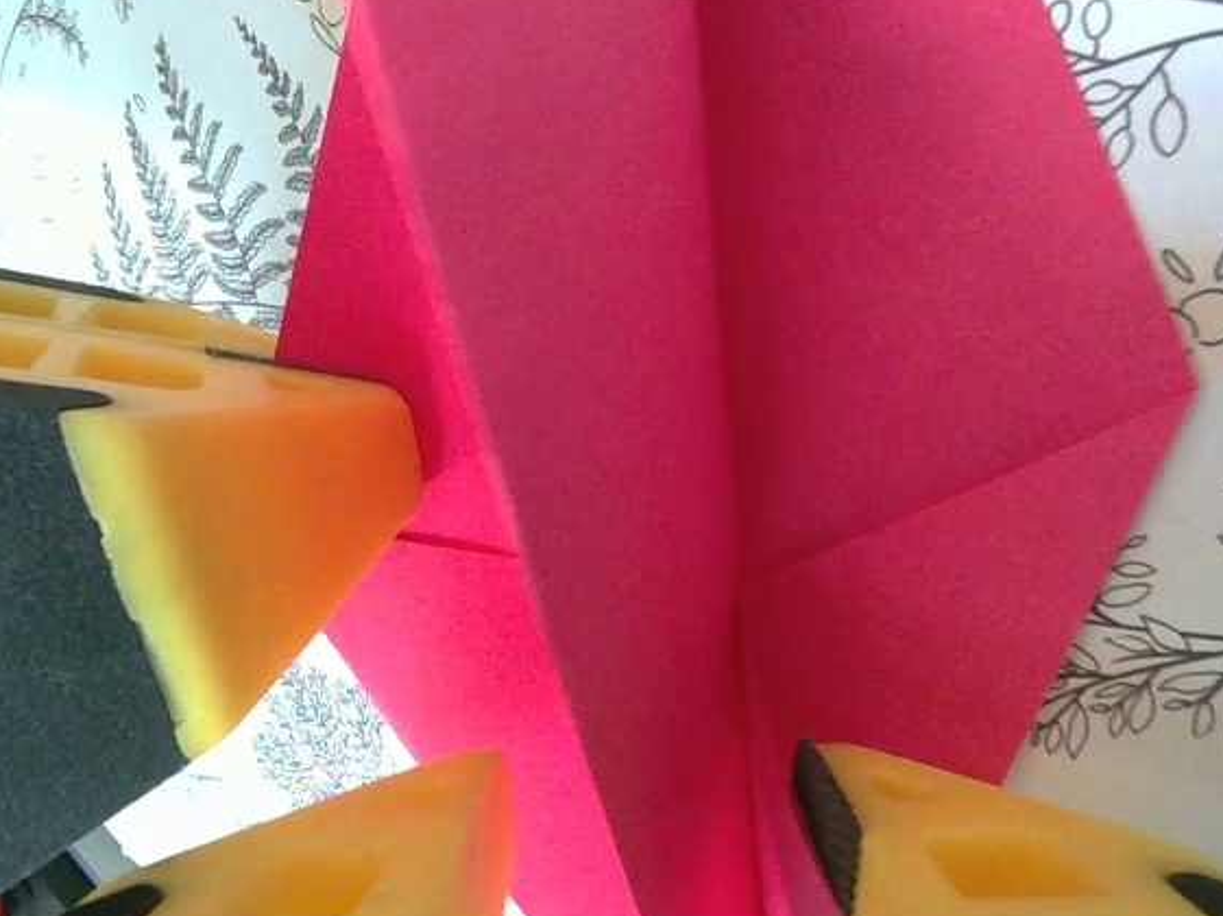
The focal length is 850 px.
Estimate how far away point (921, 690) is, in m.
0.09
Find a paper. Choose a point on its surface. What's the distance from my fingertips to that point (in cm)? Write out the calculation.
Where the fingertips would meet: pixel (658, 784), depth ~ 9.3 cm
Paper: pixel (779, 389), depth ~ 9.1 cm
Ahead = object depth - fingertip depth = 9.1 - 9.3 = -0.2 cm
Right of the fingertips ~ 1.3 cm
Down from the fingertips ~ -4.3 cm
Distance = sqrt(ahead**2 + right**2 + down**2) = sqrt((-0.2)**2 + 1.3**2 + (-4.3)**2) = 4.5 cm
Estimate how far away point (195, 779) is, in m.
0.22
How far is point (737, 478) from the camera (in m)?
0.10
